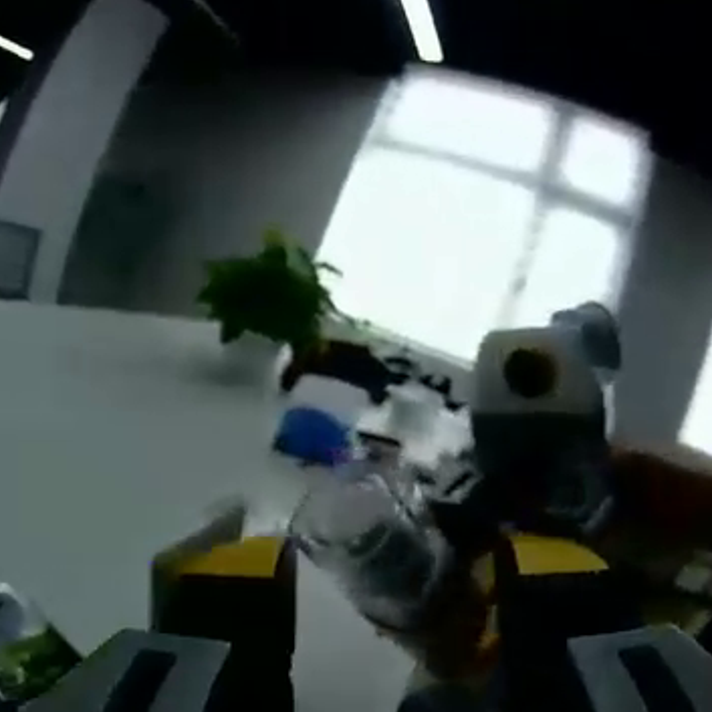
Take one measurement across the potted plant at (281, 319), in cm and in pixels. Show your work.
Physical size: about 27.1 cm
Endpoints: (249, 256), (299, 353)
Apparent size = sqrt((299 - 249)^2 + (353 - 256)^2) = 109 px
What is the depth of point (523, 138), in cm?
214.9
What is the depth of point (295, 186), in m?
2.43
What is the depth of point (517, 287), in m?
2.19
